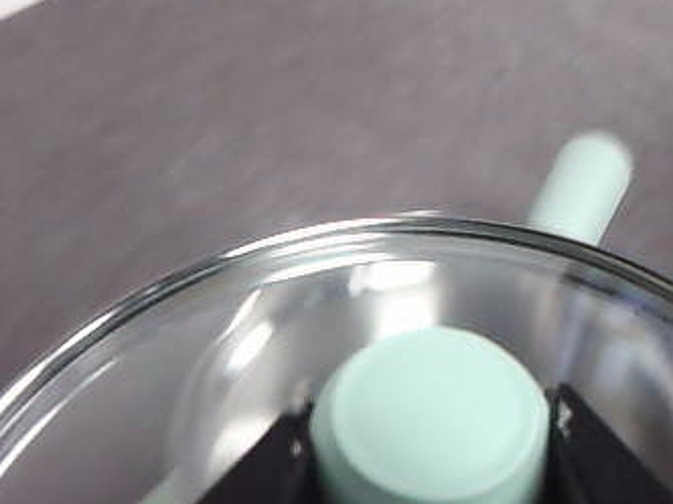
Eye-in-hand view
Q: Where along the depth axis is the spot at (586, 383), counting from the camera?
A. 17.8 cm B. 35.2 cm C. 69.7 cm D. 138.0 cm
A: A. 17.8 cm
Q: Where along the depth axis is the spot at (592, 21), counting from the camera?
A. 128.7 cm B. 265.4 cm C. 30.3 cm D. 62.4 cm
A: D. 62.4 cm
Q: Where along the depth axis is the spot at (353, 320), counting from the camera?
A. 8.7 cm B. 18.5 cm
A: B. 18.5 cm
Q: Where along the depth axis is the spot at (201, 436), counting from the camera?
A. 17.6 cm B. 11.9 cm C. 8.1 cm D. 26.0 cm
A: A. 17.6 cm
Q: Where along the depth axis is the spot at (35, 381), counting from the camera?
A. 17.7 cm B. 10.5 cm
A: A. 17.7 cm
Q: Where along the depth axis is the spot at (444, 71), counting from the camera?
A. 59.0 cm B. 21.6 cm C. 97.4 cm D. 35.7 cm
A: A. 59.0 cm
